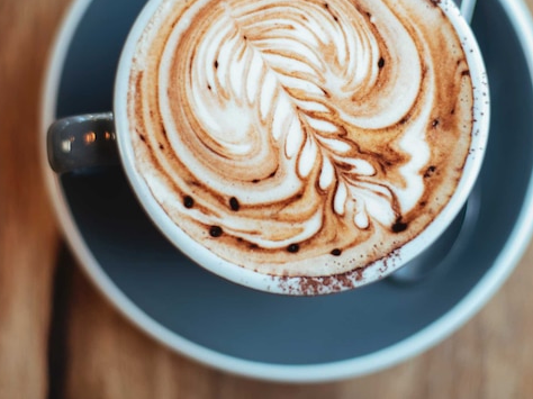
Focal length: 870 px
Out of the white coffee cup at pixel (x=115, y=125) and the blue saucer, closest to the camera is the white coffee cup.
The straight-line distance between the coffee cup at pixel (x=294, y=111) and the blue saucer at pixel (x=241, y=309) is 6.8 cm.
